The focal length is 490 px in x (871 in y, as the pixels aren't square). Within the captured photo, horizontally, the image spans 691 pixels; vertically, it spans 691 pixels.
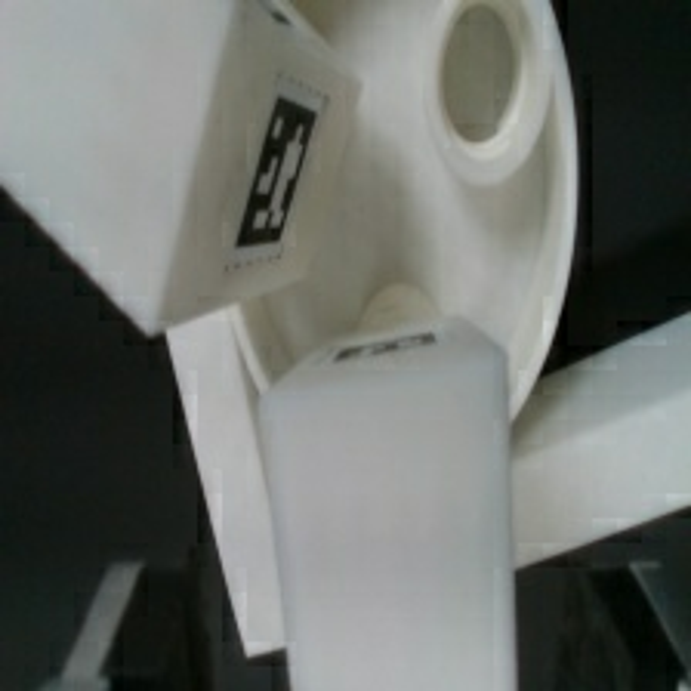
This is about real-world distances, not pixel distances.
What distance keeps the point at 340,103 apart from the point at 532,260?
2.61 inches

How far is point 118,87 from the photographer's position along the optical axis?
3.07 inches

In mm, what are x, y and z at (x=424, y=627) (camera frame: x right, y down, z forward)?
(11, 25, 75)

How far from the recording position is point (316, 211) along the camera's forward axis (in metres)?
0.138

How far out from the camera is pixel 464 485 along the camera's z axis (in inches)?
2.79

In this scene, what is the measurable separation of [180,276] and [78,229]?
0.055ft

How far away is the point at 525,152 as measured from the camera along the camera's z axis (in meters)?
0.132

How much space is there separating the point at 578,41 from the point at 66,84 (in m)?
0.141

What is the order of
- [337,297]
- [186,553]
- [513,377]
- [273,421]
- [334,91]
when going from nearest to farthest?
[273,421] < [334,91] < [513,377] < [337,297] < [186,553]

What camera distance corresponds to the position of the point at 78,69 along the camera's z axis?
78mm

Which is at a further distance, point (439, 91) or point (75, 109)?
point (439, 91)

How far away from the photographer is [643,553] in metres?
0.175

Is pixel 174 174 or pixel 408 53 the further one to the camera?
pixel 408 53

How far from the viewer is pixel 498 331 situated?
15.8 cm

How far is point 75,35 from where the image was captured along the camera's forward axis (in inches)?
3.03

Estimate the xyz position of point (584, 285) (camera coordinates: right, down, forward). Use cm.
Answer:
(7.8, -1.0, 16.4)

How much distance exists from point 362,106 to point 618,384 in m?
0.093

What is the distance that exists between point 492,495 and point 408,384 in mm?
15

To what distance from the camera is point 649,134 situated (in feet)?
0.506

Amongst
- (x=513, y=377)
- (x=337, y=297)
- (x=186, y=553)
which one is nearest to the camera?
(x=513, y=377)

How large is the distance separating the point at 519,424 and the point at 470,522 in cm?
9.2

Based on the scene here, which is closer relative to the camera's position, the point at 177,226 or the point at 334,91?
the point at 177,226

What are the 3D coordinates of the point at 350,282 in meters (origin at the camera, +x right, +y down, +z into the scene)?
(0.000, -0.011, 0.164)
